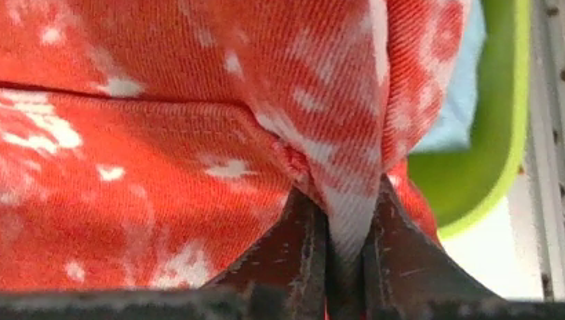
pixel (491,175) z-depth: 31.2 centimetres.
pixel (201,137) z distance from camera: 13.9 centimetres.
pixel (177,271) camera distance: 16.6 centimetres.
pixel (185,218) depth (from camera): 16.2 centimetres.
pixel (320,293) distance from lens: 8.7 centimetres.
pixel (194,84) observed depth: 13.2 centimetres.
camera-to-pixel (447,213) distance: 31.5 centimetres.
